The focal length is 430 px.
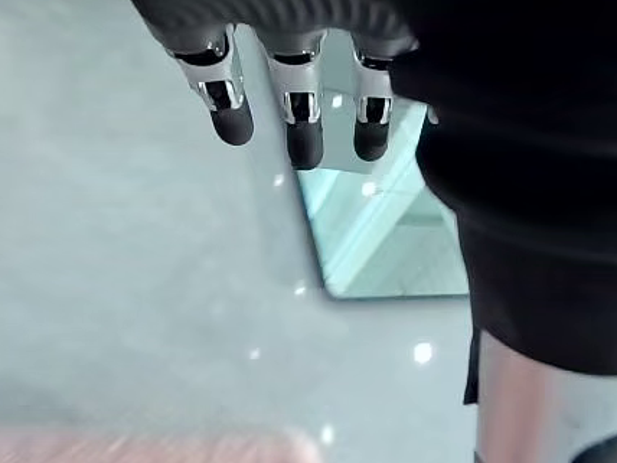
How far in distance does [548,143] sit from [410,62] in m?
0.024

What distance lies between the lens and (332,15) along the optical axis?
0.081 meters

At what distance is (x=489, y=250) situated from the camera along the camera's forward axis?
0.244 ft

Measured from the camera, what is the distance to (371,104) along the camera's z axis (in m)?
0.201

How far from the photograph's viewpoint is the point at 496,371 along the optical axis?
0.292 feet

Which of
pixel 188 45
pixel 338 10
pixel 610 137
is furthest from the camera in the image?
pixel 188 45

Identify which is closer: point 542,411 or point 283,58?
point 542,411

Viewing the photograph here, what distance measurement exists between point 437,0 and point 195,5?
51 millimetres

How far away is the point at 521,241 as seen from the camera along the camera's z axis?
6.9 centimetres

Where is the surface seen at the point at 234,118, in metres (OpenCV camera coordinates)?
(-0.030, -0.047, 0.184)

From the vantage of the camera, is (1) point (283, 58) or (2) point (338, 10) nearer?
(2) point (338, 10)

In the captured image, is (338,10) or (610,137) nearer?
(610,137)

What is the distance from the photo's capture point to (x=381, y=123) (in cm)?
21.1

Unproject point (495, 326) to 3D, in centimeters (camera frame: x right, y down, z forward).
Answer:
(3.6, 1.9, 8.2)

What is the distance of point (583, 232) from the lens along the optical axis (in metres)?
0.061

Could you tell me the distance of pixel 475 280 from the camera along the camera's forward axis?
0.082 metres

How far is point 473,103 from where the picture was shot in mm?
61

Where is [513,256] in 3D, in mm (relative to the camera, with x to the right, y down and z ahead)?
(35, 4, 71)

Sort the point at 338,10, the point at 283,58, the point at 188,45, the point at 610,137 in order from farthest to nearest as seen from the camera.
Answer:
1. the point at 283,58
2. the point at 188,45
3. the point at 338,10
4. the point at 610,137

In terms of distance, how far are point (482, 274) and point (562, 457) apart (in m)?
0.047

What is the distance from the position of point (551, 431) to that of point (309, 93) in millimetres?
145
